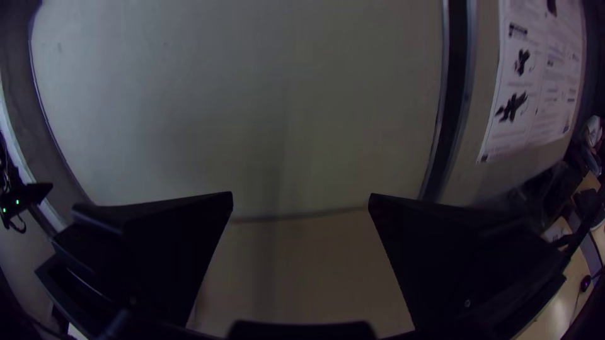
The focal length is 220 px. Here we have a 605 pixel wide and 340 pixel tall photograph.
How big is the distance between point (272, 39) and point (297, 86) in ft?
0.38

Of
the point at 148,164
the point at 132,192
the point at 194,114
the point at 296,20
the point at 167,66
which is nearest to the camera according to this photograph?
the point at 296,20

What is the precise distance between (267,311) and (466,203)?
2.783 ft

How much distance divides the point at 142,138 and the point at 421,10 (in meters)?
0.81

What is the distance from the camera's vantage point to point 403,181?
61.1 cm

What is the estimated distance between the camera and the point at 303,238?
58.0 cm

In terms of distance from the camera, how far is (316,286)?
1.475ft

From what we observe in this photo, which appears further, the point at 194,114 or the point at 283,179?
the point at 283,179

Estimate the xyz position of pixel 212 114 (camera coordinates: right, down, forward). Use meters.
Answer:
(-0.216, -0.070, 0.490)

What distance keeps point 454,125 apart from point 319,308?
1.958 feet

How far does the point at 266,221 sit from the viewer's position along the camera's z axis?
2.133 ft

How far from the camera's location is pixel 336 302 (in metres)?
0.40

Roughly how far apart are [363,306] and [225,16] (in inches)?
27.99

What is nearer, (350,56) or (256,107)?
(350,56)

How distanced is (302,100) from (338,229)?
0.38 metres

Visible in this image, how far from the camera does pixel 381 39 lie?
0.40 m

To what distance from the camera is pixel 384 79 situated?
1.476ft

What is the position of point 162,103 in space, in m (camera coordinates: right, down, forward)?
(-0.357, -0.103, 0.467)

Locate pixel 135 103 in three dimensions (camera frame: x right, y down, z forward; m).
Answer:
(-0.453, -0.110, 0.459)

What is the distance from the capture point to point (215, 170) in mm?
578

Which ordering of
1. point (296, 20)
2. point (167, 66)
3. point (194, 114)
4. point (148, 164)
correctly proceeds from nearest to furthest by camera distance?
1. point (296, 20)
2. point (167, 66)
3. point (194, 114)
4. point (148, 164)

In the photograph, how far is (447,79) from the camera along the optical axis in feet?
1.43
